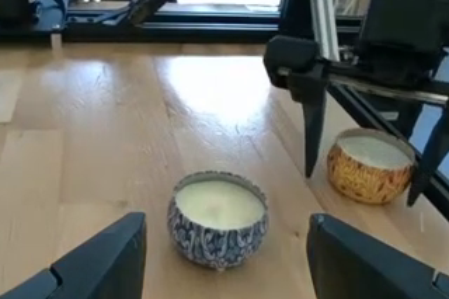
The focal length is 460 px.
the blue-patterned tin candle holder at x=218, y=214 ahead of fingertips along the tool axis	15.0 centimetres
